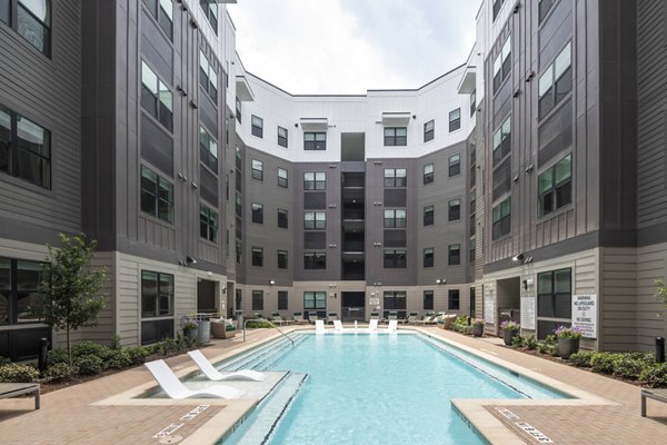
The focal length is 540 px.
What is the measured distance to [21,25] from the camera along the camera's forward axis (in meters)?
11.6

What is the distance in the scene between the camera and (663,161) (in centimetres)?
1200

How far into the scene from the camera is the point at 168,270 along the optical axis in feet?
58.0

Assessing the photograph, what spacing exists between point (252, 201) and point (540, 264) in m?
23.5

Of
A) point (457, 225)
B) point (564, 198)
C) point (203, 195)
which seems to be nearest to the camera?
point (564, 198)

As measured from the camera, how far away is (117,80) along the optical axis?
14.0m

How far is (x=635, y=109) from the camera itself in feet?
42.9

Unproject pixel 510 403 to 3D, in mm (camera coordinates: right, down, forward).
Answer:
(2797, 2850, 8469)

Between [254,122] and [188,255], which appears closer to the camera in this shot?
[188,255]

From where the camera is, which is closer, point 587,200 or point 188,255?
point 587,200

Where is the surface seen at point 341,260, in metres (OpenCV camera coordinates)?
(0.64, 2.94, 41.09)

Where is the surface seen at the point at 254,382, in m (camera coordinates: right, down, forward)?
(-1.67, 3.35, 11.28)

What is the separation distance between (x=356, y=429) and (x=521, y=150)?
1445 cm

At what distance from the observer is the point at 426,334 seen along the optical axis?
1015 inches

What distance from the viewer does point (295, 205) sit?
40312 mm

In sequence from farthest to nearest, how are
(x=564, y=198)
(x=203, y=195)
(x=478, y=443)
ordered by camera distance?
(x=203, y=195), (x=564, y=198), (x=478, y=443)

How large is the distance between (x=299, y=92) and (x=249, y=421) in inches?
1440

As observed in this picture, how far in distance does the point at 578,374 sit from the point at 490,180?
13.9 metres

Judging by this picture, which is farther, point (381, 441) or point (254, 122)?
point (254, 122)

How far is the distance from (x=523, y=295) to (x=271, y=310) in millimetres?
22010

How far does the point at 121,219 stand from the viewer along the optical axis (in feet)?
45.9

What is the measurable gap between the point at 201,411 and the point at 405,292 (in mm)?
32010

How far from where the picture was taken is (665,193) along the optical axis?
1184 cm
